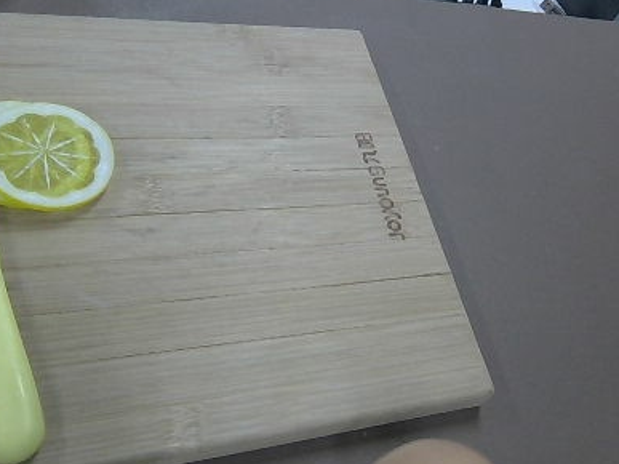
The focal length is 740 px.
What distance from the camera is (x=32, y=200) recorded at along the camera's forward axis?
0.326 m

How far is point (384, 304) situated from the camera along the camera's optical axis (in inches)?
14.03

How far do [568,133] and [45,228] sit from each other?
13.06 inches

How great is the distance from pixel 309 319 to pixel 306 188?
0.074 m

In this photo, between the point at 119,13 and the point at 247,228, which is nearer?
the point at 247,228

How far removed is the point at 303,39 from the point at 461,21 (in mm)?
141

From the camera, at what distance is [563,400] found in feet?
1.221

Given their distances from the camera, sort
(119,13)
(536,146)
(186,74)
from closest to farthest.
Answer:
1. (186,74)
2. (119,13)
3. (536,146)

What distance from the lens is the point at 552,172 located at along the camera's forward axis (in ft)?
1.514

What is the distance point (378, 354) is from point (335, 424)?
1.51 inches

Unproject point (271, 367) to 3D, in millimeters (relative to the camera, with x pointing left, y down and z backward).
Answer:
(16, 58, -326)

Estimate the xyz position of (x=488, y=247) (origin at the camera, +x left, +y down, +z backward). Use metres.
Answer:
(-0.101, 0.009, -0.414)

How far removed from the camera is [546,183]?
1.490 feet

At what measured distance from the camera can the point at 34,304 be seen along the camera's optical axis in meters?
0.314

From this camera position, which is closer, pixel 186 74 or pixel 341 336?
pixel 341 336

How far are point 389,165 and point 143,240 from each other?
5.51 inches

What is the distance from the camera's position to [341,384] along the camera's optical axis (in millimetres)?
330

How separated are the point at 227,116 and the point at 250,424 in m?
0.165

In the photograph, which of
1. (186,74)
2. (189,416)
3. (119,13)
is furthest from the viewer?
(119,13)

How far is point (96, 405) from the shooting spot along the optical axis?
0.982ft

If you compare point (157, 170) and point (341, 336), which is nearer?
point (341, 336)

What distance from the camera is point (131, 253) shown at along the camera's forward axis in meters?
0.337

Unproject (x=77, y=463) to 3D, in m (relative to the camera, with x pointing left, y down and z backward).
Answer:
(0.085, 0.085, -0.287)
